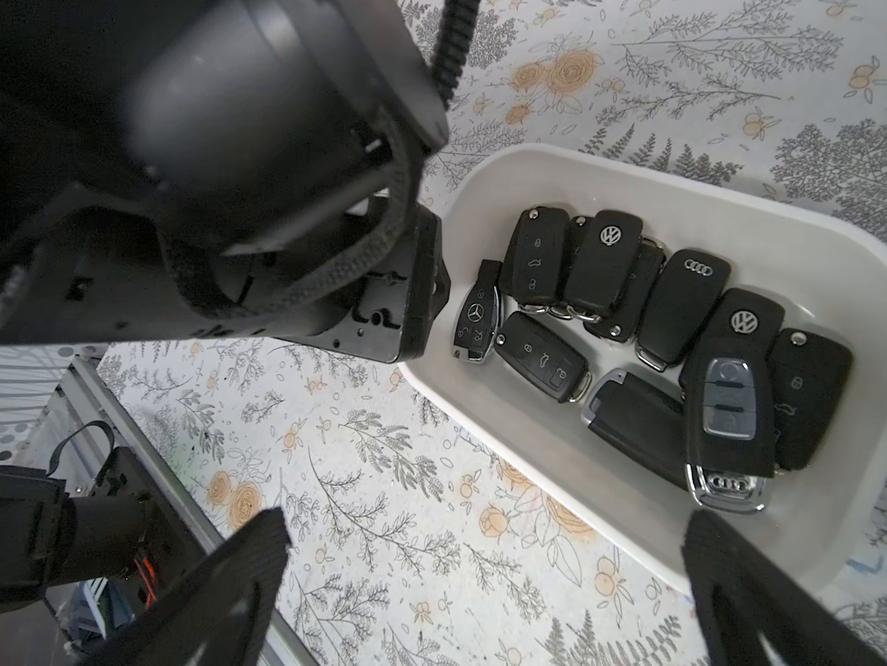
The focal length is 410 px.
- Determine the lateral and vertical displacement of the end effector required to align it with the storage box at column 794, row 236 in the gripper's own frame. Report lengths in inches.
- 5.8 inches right, 0.9 inches up
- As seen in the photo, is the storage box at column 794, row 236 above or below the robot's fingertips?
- above
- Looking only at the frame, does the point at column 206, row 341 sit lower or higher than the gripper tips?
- higher
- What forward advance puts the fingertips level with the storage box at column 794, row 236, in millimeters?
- approximately 129 millimeters
